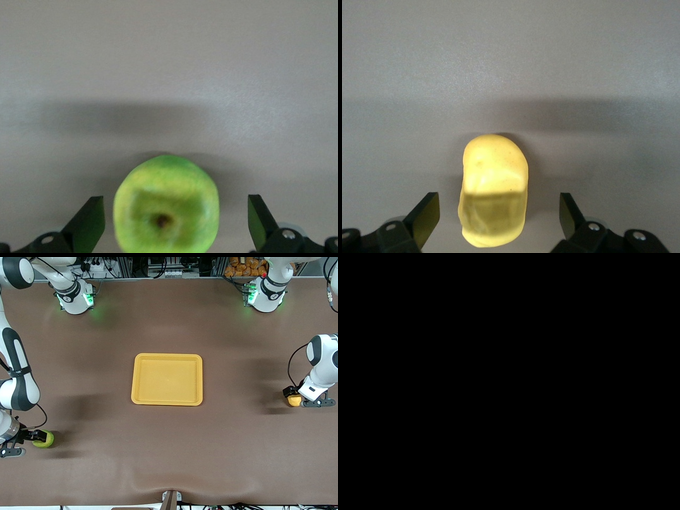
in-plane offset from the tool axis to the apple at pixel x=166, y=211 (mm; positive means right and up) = (-6, -9)
